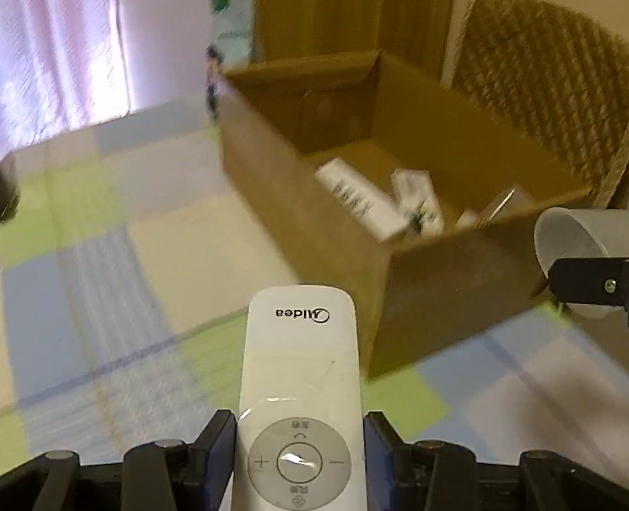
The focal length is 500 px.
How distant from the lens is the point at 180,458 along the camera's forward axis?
0.334 feet

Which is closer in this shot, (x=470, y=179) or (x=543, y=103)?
(x=470, y=179)

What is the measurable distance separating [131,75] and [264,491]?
154.3 cm

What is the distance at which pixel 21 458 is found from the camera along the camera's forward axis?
0.29 metres

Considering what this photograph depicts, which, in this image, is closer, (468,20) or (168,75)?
(468,20)

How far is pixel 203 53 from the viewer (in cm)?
87.1

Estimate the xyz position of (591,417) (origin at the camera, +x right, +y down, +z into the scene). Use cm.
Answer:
(22.5, 12.5, 34.3)

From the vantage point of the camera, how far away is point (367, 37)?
88.9cm

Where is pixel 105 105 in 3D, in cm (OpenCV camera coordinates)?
(-66.7, -49.3, 146.6)

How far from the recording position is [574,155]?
756mm

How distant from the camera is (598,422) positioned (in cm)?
34.1

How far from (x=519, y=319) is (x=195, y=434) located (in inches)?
11.61

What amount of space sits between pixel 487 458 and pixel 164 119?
61.8 cm

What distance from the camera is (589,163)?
2.401 feet

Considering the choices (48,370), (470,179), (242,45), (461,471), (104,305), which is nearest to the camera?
(461,471)

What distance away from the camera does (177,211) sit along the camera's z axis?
20.61 inches

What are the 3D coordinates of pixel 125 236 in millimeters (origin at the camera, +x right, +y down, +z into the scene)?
(-194, -22, 489)

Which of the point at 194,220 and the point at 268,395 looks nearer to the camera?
the point at 268,395

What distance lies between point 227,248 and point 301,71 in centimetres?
22.3

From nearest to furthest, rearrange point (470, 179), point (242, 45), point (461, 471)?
point (461, 471)
point (470, 179)
point (242, 45)

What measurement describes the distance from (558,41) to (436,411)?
27.35 inches

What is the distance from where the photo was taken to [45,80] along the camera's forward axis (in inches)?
51.25

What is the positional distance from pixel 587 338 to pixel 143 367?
0.39 meters
